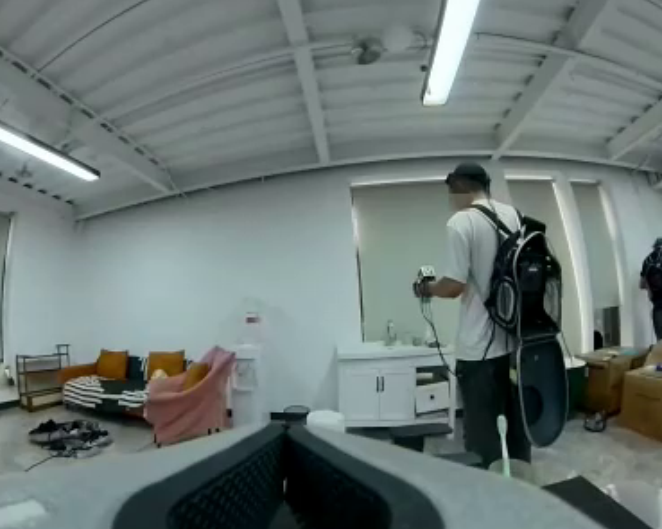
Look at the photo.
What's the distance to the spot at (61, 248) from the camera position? ~2.80 m
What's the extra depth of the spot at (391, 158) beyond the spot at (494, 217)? ~1.77 m
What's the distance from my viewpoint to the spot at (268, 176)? ~3.08 m
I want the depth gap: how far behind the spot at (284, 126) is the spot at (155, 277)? ~0.44 m
